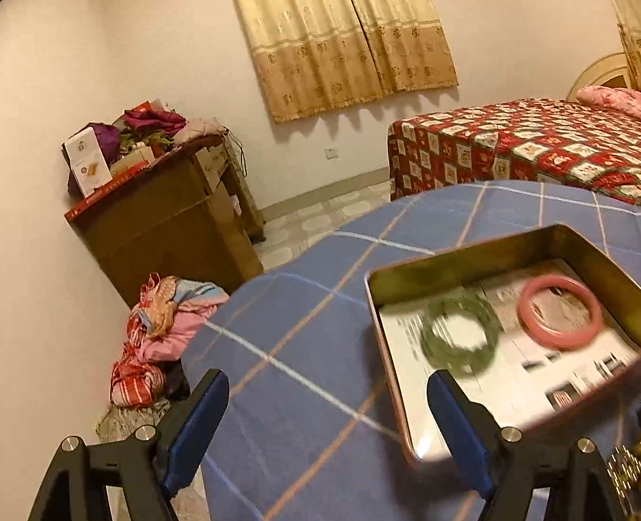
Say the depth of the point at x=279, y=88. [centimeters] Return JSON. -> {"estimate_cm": 178.4}
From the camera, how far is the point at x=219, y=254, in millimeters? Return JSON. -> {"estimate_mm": 1099}
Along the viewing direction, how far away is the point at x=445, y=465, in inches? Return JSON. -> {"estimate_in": 3.9}
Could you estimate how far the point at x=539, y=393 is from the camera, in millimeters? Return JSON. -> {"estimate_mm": 134}
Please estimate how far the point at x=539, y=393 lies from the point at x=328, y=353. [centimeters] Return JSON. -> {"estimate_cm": 15.9}
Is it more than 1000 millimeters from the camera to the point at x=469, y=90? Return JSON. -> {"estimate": true}
